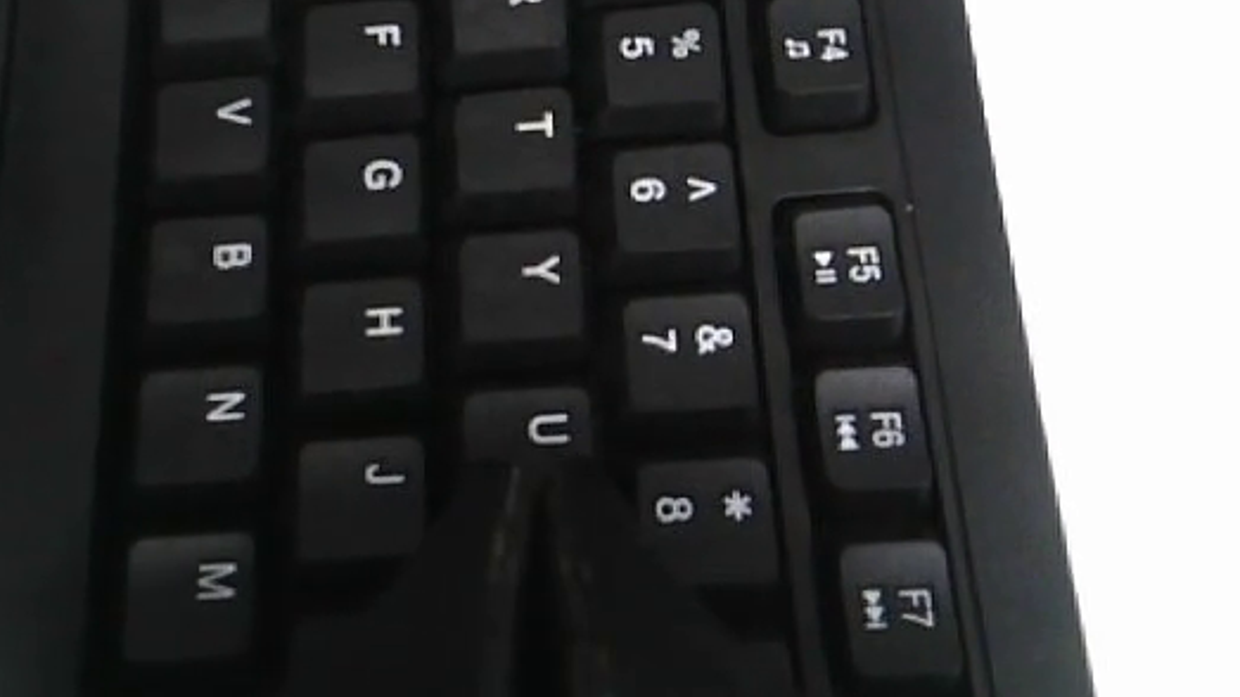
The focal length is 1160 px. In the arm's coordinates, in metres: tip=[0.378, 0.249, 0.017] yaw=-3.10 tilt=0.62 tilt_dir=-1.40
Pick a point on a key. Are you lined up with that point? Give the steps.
Key: pixel (508, 5)
Spot straight below the gripper: (537, 605)
Error right in the picture ≈ -0.004 m
Error up in the picture ≈ 0.072 m
Picture right, in the arm's axes = (cos(yaw), sin(yaw)) = (cos(-3.10), sin(-3.10)) = (-0.999, -0.042)
Picture up, in the arm's axes = (-sin(yaw), cos(yaw)) = (0.042, -0.999)
Move = error right * picture right + error up * picture up = -0.004 * (-0.999, -0.042) + 0.072 * (0.042, -0.999) = (0.007, -0.072) m
New position = tip + move = (0.378, 0.249) + (0.007, -0.072) = (0.385, 0.177) m
Distance to move = sqrt(0.007^2 + (-0.072)^2) = 0.072 m
Lined up (within 0.02 m)? 0.072 >= 0.02, so no
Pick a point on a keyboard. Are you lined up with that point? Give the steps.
Keyboard: pixel (375, 126)
Spot straight below the gripper: (537, 605)
Error right in the picture ≈ -0.021 m
Error up in the picture ≈ 0.057 m
Picture right, in the arm's axes = (cos(yaw), sin(yaw)) = (cos(-3.10), sin(-3.10)) = (-0.999, -0.042)
Picture up, in the arm's axes = (-sin(yaw), cos(yaw)) = (0.042, -0.999)
Move = error right * picture right + error up * picture up = -0.021 * (-0.999, -0.042) + 0.057 * (0.042, -0.999) = (0.023, -0.056) m
New position = tip + move = (0.378, 0.249) + (0.023, -0.056) = (0.401, 0.193) m
Distance to move = sqrt(0.023^2 + (-0.056)^2) = 0.061 m
Lined up (within 0.02 m)? 0.061 >= 0.02, so no
